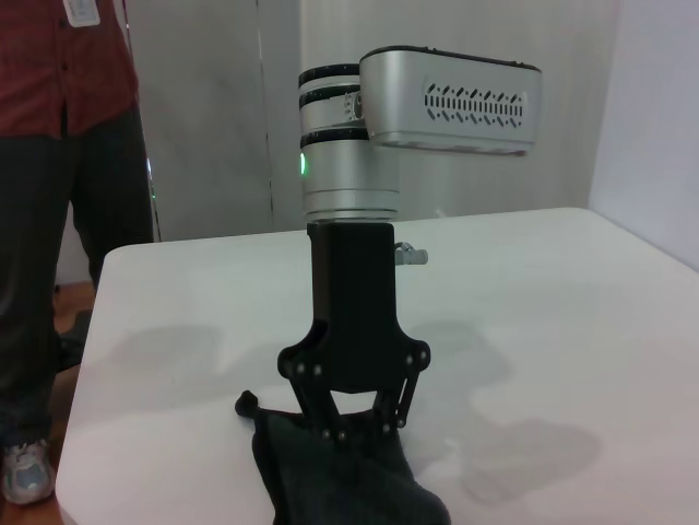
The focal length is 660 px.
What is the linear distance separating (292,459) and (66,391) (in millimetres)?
1422

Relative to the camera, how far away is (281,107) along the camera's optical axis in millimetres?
1871

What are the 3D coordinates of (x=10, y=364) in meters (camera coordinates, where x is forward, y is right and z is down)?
(1.296, -0.672, 0.193)

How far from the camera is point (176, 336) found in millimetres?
553

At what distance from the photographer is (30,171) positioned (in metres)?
1.153

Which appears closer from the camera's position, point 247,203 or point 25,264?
point 25,264

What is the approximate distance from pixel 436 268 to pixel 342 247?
0.353m

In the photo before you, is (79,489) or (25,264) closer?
(79,489)

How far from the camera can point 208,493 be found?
1.290 feet

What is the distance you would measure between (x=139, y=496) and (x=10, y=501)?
3.818 feet

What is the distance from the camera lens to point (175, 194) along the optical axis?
1.950 meters

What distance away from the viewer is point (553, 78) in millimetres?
1109

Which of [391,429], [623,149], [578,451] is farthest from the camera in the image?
[623,149]

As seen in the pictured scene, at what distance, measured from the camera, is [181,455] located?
16.68 inches

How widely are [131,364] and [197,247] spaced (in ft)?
0.740

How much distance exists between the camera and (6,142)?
1107 millimetres

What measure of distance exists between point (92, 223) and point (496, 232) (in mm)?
973

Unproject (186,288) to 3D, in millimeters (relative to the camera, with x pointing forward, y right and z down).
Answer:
(632, -163, 22)

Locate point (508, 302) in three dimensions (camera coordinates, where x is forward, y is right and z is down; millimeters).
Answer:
(613, 141, 35)

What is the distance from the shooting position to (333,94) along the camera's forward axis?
327 millimetres

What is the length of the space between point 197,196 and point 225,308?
142.7 centimetres

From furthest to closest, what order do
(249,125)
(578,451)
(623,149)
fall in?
1. (249,125)
2. (623,149)
3. (578,451)

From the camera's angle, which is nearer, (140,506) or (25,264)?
(140,506)
